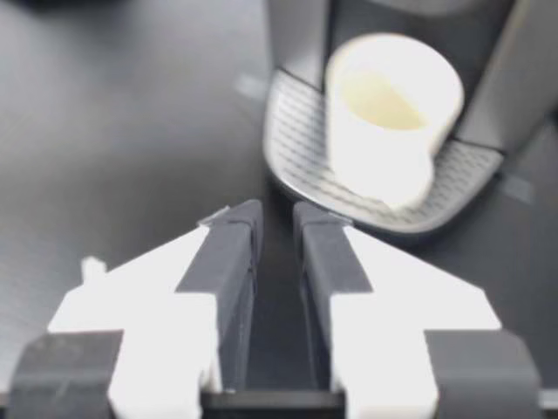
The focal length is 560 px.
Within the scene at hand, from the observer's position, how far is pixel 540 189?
0.449m

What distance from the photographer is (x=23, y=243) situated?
418mm

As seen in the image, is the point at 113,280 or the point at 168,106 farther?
the point at 168,106

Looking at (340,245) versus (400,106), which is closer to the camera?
(340,245)

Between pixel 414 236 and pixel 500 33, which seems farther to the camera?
pixel 414 236

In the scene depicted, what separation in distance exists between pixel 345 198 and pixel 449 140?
10.0 centimetres

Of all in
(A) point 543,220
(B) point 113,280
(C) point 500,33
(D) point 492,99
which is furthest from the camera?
(A) point 543,220

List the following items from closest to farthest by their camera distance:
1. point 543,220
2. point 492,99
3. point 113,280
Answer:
1. point 113,280
2. point 492,99
3. point 543,220

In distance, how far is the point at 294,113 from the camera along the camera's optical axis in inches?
17.43

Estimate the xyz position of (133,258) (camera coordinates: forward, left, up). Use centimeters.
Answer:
(41.5, 10.6, -3.1)

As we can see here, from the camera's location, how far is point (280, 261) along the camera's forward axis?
41.6 cm

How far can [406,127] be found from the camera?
398 millimetres

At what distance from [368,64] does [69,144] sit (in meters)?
0.256

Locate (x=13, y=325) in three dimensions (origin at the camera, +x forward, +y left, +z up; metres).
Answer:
(0.387, 0.183, -0.075)

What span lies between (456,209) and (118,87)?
307mm

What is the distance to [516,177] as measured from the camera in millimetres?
454

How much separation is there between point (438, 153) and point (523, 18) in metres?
0.126

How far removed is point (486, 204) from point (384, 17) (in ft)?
0.567

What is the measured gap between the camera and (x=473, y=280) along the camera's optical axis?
1.346 feet

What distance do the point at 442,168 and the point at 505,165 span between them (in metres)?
0.058

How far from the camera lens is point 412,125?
1.291 ft

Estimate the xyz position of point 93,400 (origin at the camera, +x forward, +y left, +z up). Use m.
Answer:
(0.056, 0.018, -0.018)

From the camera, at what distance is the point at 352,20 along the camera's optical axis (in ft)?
1.243
